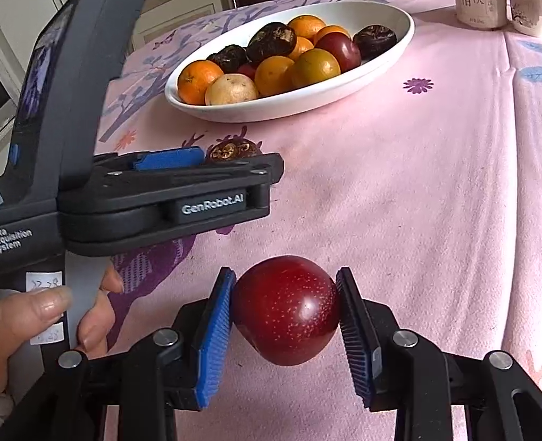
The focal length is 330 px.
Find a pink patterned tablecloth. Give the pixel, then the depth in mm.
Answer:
(470,177), 159 mm

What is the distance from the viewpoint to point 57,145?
8.8 cm

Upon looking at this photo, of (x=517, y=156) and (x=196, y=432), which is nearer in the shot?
(x=196, y=432)

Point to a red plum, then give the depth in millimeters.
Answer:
[287,307], 100 millimeters

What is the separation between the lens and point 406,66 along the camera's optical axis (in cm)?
25.1

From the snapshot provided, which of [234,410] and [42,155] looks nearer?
[42,155]

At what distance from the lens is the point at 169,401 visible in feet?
0.21

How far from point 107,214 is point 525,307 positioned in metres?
0.17

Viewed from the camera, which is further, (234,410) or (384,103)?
(384,103)

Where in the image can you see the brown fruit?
(234,149)

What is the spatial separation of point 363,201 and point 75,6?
16.6 centimetres

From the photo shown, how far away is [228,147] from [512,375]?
19.9 cm

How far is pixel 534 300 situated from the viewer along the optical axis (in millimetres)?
105

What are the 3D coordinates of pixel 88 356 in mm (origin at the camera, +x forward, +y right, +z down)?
(131, -88, 67)

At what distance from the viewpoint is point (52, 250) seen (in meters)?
0.09

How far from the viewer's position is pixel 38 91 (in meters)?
0.08

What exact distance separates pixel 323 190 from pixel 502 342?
13.0cm

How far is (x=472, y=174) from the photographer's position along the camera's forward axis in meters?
0.16

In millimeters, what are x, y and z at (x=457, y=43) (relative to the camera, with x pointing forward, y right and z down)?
(253, 185, -174)

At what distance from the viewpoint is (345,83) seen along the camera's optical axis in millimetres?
205
